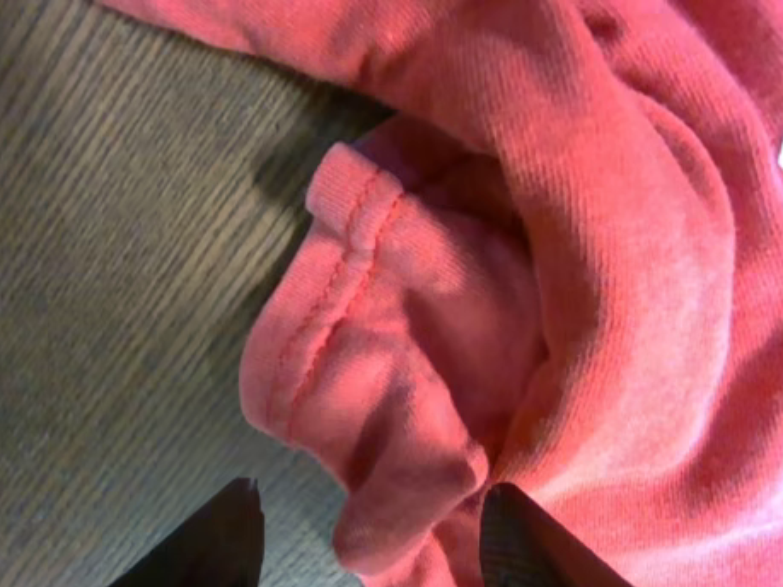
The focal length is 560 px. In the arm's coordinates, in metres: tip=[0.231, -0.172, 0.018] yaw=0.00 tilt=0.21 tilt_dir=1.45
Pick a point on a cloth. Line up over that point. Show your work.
Cloth: pixel (589, 316)
Where the gripper would land: (368, 469)
Offset right in the image ≈ 0.036 m
Offset up in the image ≈ 0.033 m
Image right, in the arm's axes = (cos(yaw), sin(yaw)) = (cos(0.00), sin(0.00)) = (1.000, 0.000)
Image up, in the arm's axes = (-sin(yaw), cos(yaw)) = (0.000, 1.000)
Move = offset right × image right + offset up × image up = 0.036 × (1.000, 0.000) + 0.033 × (0.000, 1.000) = (0.036, 0.033) m
Target = tip + move = (0.231, -0.172) + (0.036, 0.033) = (0.267, -0.139) m
Length of the move = √(0.036² + 0.033²) = 0.049 m
Lined up before the move (within 0.02 m)? 0.049 ≥ 0.02, so no
